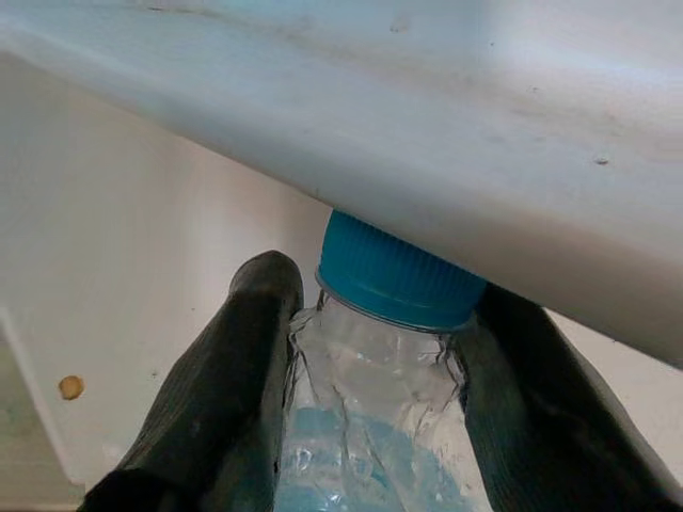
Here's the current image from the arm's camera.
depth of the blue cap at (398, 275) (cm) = 7.2
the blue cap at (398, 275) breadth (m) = 0.014
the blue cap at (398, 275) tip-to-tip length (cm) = 2.8
